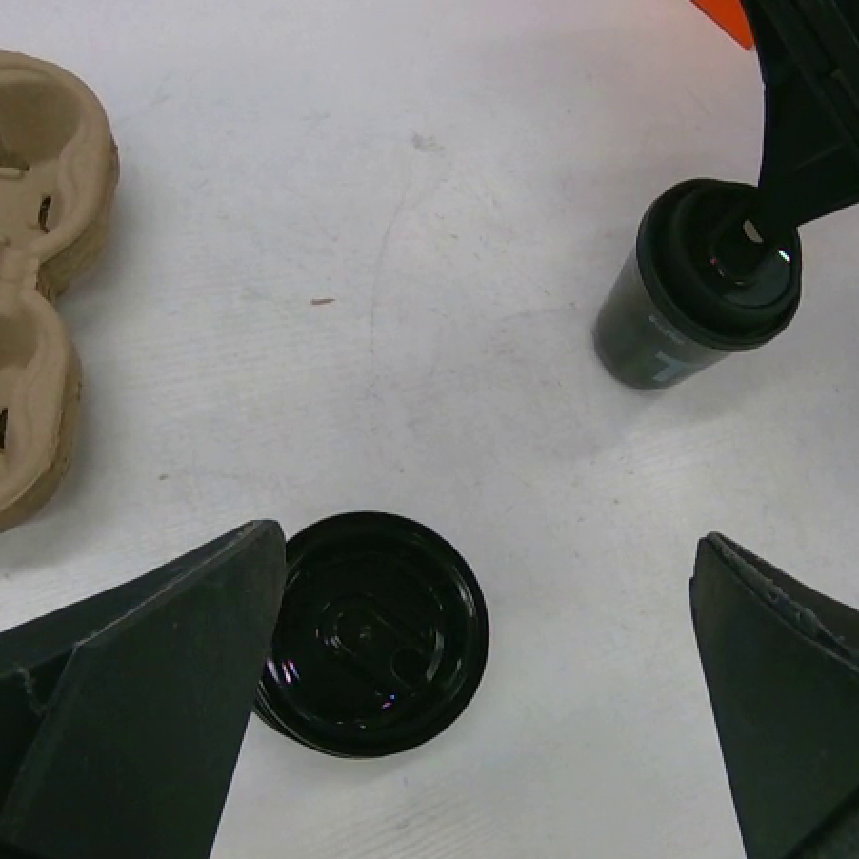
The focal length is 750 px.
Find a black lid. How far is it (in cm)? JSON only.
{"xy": [381, 639], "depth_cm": 28.7}
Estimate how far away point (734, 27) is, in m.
0.562
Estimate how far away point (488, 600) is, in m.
0.379
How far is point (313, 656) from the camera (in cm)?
27.4
